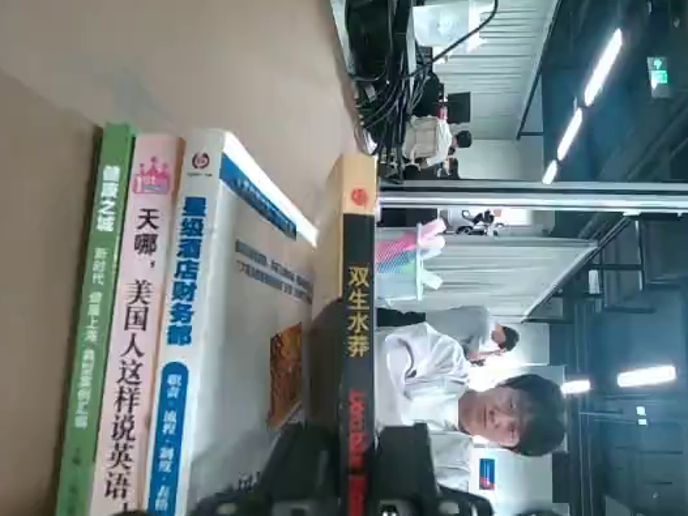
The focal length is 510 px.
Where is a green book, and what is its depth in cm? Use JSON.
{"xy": [116, 143], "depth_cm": 17.2}
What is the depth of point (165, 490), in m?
0.153
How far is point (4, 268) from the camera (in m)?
0.138
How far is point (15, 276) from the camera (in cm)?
14.1
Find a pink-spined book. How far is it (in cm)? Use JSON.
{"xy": [119, 472], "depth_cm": 15.6}
